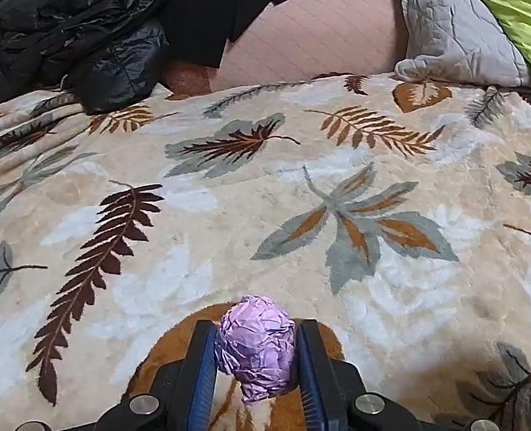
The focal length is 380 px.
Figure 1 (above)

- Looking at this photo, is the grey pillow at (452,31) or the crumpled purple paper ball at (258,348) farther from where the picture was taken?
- the grey pillow
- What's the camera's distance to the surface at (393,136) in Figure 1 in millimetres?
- 424 millimeters
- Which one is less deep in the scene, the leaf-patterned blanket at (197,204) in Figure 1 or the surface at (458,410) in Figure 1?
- the surface at (458,410) in Figure 1
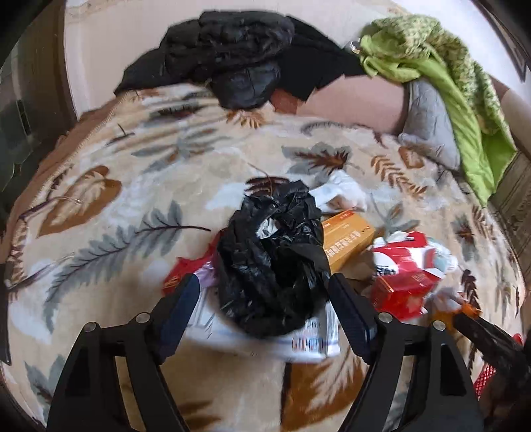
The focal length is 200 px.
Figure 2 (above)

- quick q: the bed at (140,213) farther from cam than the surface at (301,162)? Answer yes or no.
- no
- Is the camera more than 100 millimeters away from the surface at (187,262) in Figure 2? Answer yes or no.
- yes
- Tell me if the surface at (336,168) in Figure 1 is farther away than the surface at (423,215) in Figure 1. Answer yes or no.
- yes
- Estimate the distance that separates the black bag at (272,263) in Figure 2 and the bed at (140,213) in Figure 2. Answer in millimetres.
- 171 millimeters
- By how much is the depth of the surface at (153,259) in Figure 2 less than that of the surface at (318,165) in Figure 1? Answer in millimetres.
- 201 millimeters
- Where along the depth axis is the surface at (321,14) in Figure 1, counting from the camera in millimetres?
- 642 millimeters
